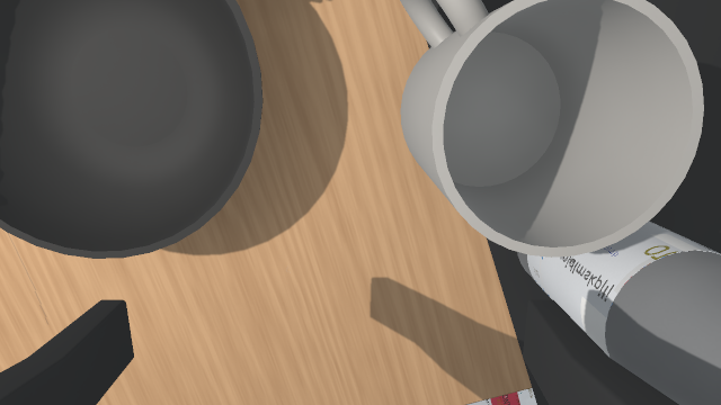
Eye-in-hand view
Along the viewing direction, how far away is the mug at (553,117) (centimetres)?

21.3

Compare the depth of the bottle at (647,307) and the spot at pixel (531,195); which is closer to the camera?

bottle at (647,307)

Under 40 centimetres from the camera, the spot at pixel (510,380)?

Yes

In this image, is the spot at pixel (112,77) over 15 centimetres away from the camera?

Yes

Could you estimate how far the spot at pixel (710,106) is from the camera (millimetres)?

217

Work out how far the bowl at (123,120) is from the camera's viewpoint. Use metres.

0.211

